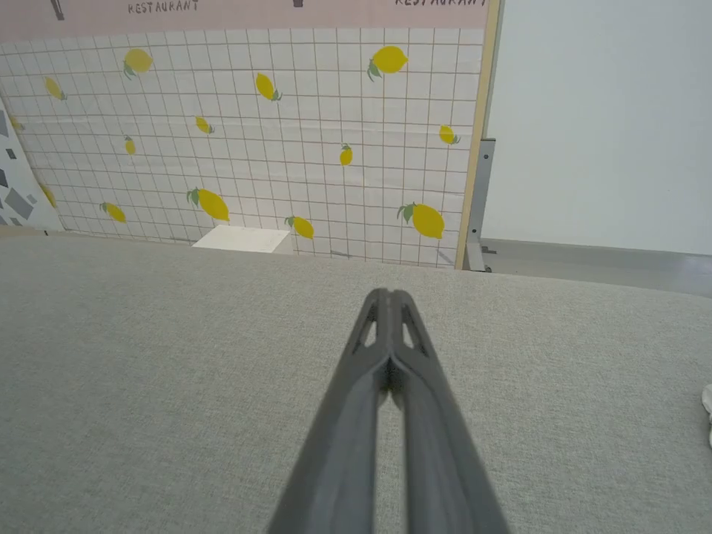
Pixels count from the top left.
Q: Find the distance between the surface at <631, 165> and the camera.
(A) 0.89m
(B) 1.33m
A: A
Q: What is the Euclidean distance between the surface at <188, 81> and the surface at <652, 348>?
(A) 0.63m
(B) 1.01m
(C) 0.39m
A: B
Q: The surface at <228, 295> is it farther from camera than the surface at <93, 202>?
(A) No
(B) Yes
A: A
Q: What is the true 3D distance from the surface at <182, 442> to the surface at <93, 202>?
(A) 1.18m
(B) 0.28m
(C) 0.57m
A: A
Q: Where along the depth axis is the surface at <188, 81>, counting from the camera?
(A) 2.80m
(B) 0.87m
(C) 0.49m
(D) 1.56m
A: B
Q: Tell me how far it is between the surface at <542, 381> and the surface at <631, 165>.
(A) 0.59m
(B) 0.91m
A: B
Q: Compute the depth of the surface at <182, 442> in camera coordinates.
(A) 0.24m
(B) 0.11m
(C) 0.51m
A: A
Q: Compute the depth of the surface at <652, 348> in camera coordinates.
(A) 0.19m
(B) 0.47m
(C) 0.30m
A: C
